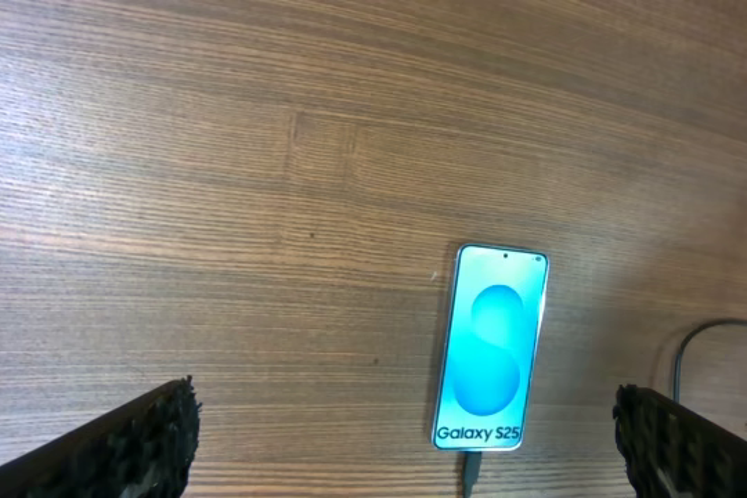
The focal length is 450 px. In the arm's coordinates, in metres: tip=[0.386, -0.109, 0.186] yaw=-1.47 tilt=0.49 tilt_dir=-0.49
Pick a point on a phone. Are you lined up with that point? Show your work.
Phone: at (500, 284)
Where the gripper would land: (325, 285)
Gap right in the image ≈ 0.120 m
Gap up in the image ≈ -0.001 m
Image right, in the arm's axes = (cos(yaw), sin(yaw)) = (cos(-1.47), sin(-1.47)) = (0.101, -0.995)
Image up, in the arm's axes = (-sin(yaw), cos(yaw)) = (0.995, 0.101)
Move = gap right × image right + gap up × image up = 0.120 × (0.101, -0.995) + (-0.001) × (0.995, 0.101) = (0.011, -0.120) m
New position = tip + move = (0.386, -0.109) + (0.011, -0.120) = (0.397, -0.229) m
Length of the move = √(0.011² + (-0.120)²) = 0.121 m
Lined up (within 0.02 m)? 0.121 ≥ 0.02, so no
